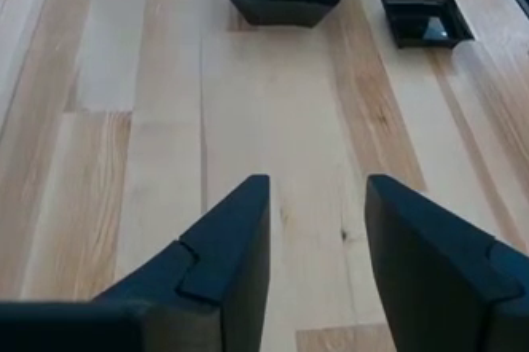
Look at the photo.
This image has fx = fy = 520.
> Moving forward 21 cm along where it's aimed, does the hand stay short of the square black mini plate seen at <427, 24>?
yes
> If the gripper were to line up with the square black mini plate seen at <427, 24>, would it shift left or right?
right
